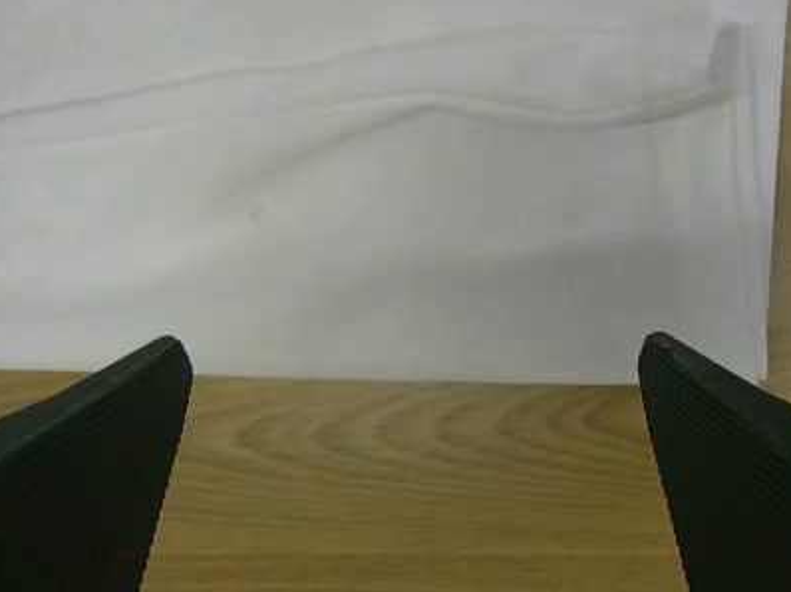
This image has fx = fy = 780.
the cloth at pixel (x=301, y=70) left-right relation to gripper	Left.
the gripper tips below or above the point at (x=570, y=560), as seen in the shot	Above.
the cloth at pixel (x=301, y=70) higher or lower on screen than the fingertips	Higher.
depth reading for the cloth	0.231 metres.
